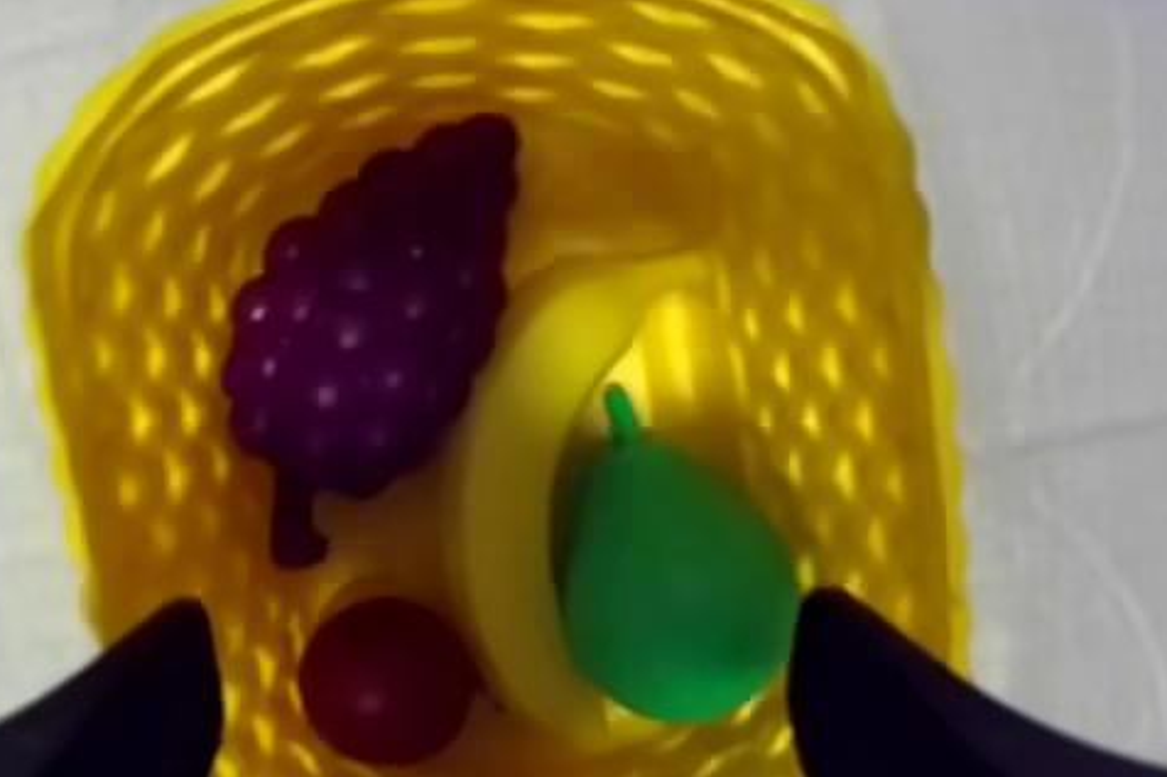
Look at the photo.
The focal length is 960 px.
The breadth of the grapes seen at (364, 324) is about 0.061 meters.
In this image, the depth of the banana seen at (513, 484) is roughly 0.244 meters.
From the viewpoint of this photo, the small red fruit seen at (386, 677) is 0.231 meters away.
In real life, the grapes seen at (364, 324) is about 0.110 meters long.
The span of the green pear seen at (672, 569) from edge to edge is 0.071 meters.
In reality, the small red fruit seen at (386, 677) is 0.045 meters wide.
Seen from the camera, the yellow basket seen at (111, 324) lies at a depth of 0.188 meters.
